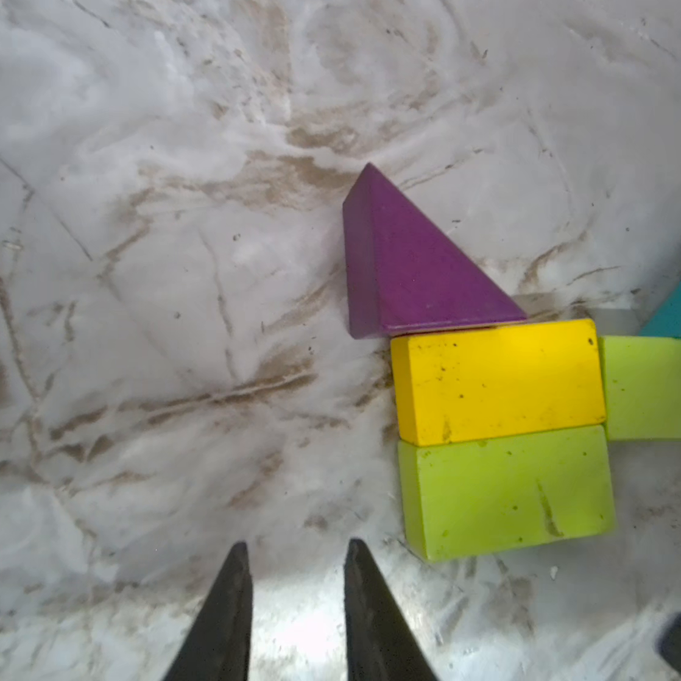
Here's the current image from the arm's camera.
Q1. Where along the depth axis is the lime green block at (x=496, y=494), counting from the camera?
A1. roughly 11.7 centimeters

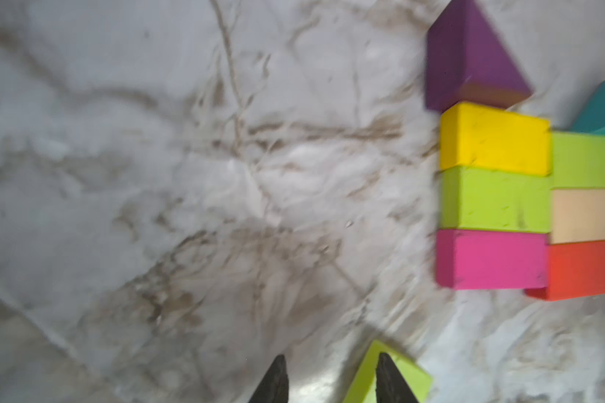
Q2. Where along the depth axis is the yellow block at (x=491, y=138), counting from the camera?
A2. roughly 12.9 centimeters

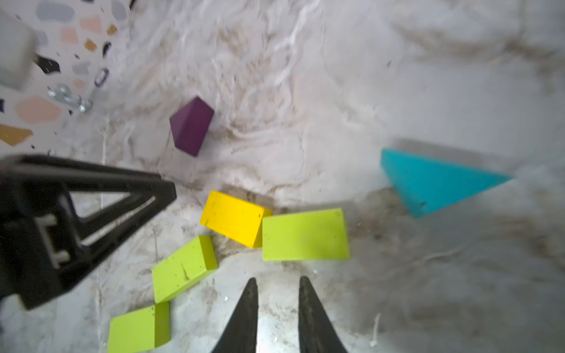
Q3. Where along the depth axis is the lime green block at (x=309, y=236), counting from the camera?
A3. roughly 13.6 centimeters

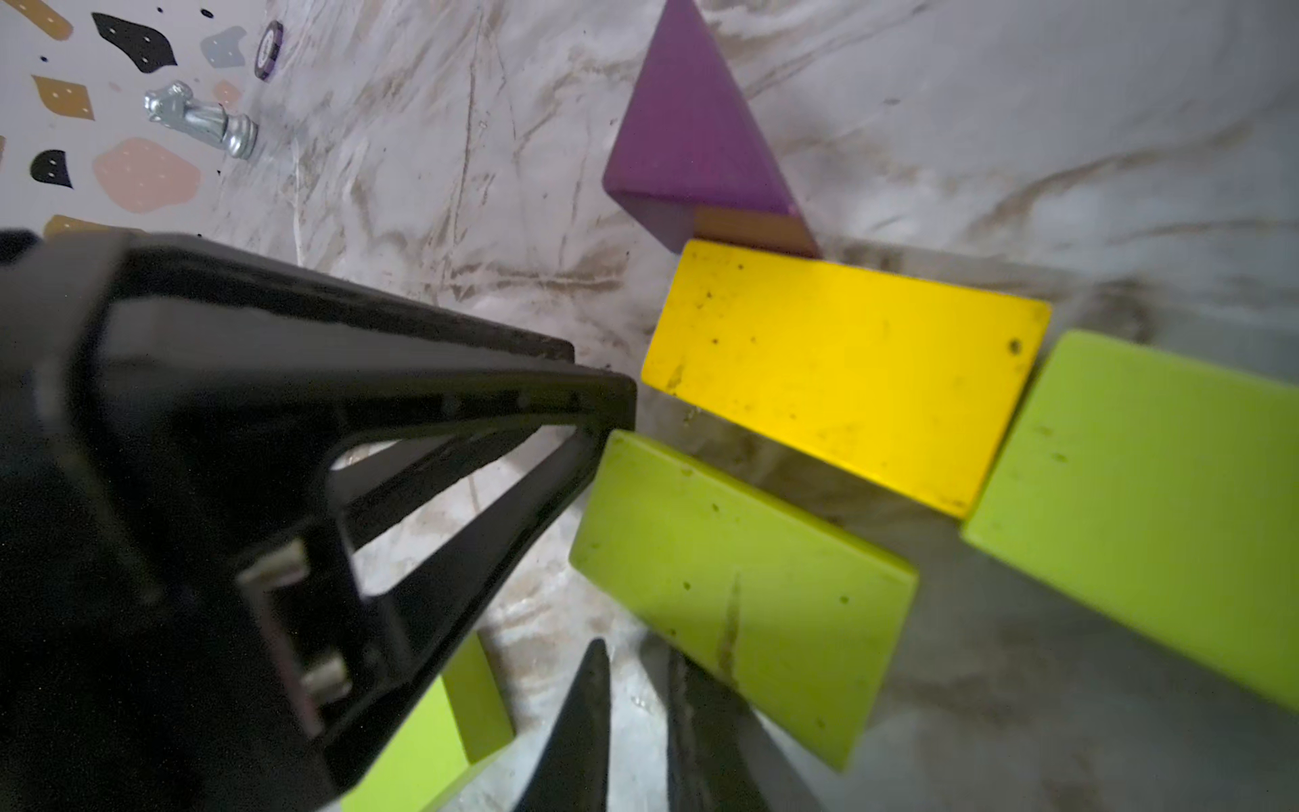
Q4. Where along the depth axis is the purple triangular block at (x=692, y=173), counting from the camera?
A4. roughly 7.7 centimeters

